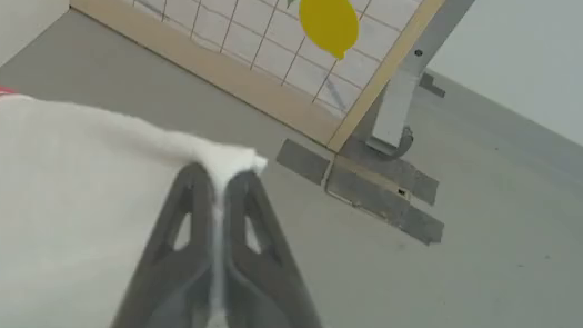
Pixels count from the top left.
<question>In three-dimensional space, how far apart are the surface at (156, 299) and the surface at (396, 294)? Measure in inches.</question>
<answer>27.5</answer>
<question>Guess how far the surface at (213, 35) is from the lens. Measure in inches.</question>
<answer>30.1</answer>
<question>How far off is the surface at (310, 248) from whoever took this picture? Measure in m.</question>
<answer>0.733</answer>
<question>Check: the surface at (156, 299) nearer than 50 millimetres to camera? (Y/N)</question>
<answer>N</answer>
